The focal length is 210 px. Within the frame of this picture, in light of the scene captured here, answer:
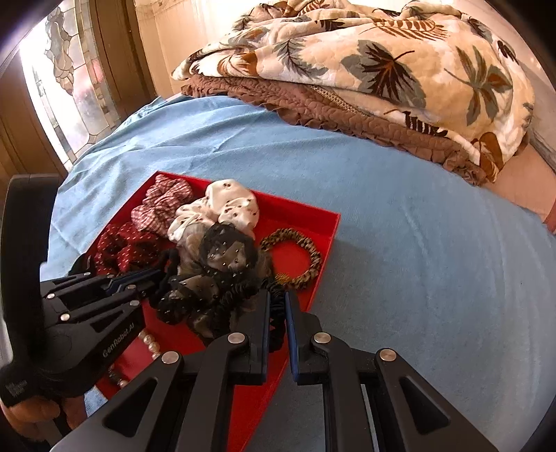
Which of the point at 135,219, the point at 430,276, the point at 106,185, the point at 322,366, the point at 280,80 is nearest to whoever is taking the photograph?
the point at 322,366

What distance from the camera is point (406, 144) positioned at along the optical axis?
0.302 m

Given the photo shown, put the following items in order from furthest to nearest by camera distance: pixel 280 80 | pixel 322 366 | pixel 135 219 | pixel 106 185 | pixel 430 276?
1. pixel 280 80
2. pixel 106 185
3. pixel 135 219
4. pixel 430 276
5. pixel 322 366

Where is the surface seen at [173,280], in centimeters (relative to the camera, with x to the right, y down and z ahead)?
(-7.2, 2.9, 13.7)

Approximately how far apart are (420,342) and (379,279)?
75mm

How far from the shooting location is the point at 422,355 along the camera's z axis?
0.134 meters

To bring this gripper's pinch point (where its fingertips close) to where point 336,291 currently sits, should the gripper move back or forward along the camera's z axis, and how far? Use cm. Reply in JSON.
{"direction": "forward", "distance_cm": 5.0}

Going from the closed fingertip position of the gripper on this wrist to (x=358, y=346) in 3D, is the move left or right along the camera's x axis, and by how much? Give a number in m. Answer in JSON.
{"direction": "right", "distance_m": 0.067}

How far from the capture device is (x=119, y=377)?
122 millimetres

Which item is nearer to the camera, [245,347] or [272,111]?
[245,347]

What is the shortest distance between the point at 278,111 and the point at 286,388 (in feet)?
1.420

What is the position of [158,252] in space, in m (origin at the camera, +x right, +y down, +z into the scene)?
(-0.120, 0.013, 0.199)

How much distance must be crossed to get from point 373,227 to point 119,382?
0.977ft

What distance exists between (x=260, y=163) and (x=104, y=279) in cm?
24.0

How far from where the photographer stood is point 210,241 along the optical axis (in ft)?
0.469

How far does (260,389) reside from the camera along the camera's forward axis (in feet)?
0.429

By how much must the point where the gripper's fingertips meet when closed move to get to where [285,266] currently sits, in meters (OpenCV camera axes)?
(0.008, -0.012, 0.061)

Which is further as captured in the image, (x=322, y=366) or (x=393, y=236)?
(x=393, y=236)

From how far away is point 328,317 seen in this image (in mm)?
166

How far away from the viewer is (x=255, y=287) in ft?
0.434

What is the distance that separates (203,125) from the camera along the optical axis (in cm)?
37.8

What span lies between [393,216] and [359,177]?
0.076 meters

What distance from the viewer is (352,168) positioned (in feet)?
0.910

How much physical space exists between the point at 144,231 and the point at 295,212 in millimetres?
154

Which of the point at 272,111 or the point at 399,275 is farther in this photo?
the point at 272,111

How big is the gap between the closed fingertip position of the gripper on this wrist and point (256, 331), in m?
0.046

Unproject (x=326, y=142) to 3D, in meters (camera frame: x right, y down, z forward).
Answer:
(0.087, -0.163, 0.321)
